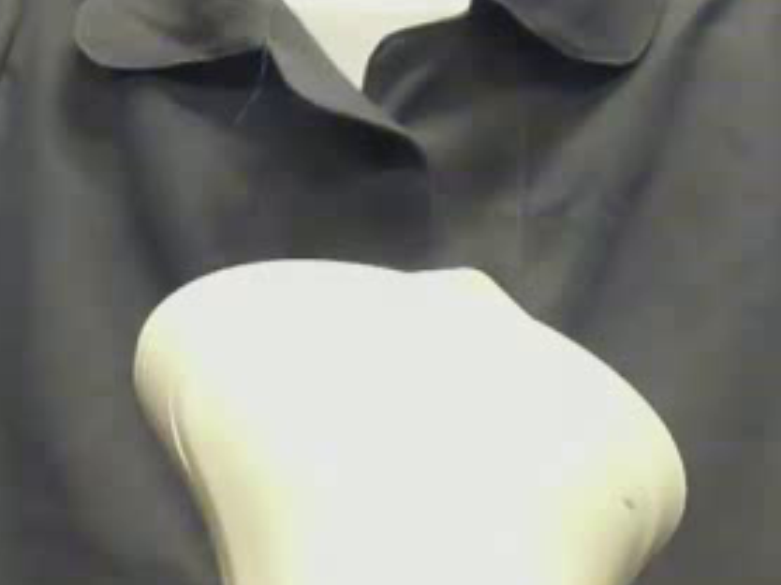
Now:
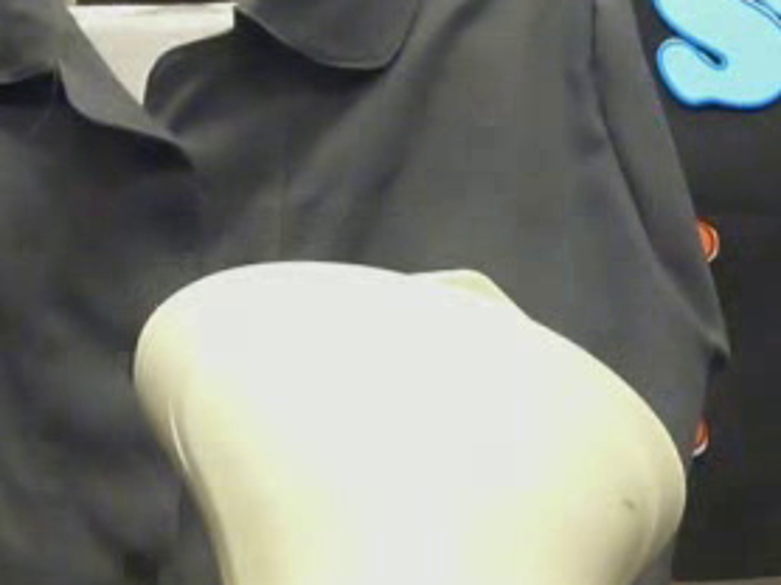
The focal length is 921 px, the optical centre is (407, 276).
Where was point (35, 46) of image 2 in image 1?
[237, 21]
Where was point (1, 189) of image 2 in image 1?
[194, 179]
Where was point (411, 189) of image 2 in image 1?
[663, 197]
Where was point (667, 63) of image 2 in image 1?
out of view
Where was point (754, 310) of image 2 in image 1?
out of view
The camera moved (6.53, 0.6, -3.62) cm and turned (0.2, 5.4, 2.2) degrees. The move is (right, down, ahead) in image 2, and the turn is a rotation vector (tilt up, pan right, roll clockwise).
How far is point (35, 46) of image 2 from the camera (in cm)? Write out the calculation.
In image 1: (237, 21)
Lens distortion: too large to triangulate
Depth by eye ≈ 40.1 cm
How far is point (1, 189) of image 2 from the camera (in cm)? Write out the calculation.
In image 1: (194, 179)
Lens distortion: too large to triangulate
Depth by eye ≈ 39.7 cm
